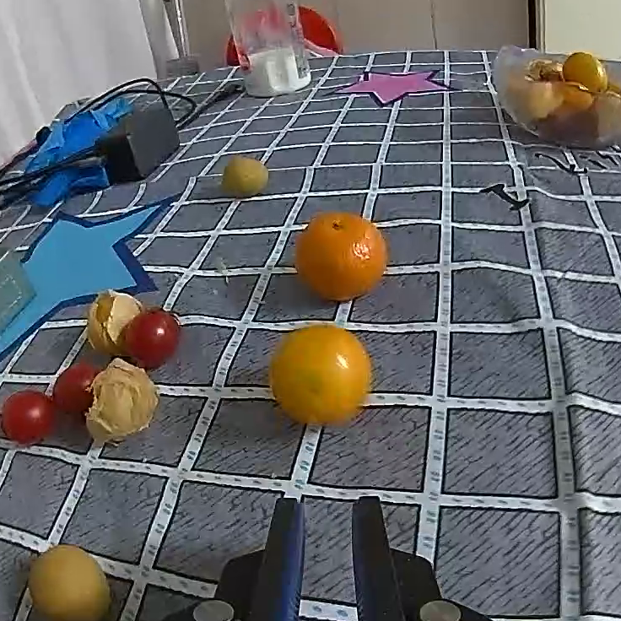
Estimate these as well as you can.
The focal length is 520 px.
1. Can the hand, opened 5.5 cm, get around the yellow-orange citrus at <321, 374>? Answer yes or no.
yes
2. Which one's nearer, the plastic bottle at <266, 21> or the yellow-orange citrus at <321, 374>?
the yellow-orange citrus
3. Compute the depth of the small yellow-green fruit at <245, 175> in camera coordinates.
around 29.5 cm
